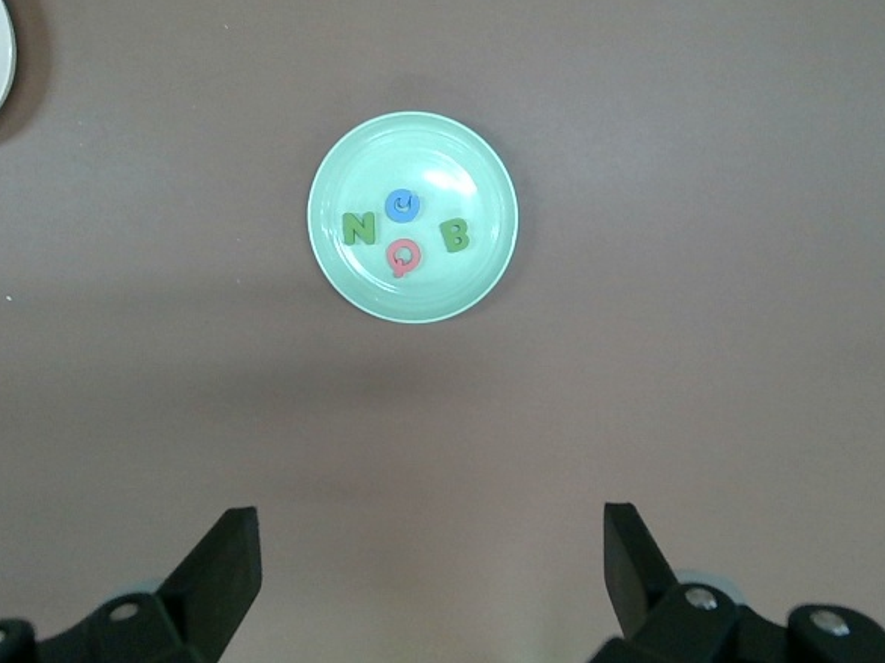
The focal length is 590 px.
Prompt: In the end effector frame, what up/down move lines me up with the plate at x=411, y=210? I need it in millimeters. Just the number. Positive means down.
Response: -102

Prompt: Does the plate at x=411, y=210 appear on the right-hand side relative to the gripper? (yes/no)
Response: no

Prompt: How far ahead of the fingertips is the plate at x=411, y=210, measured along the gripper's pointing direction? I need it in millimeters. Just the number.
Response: 420

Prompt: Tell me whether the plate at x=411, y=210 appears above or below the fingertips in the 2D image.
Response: above

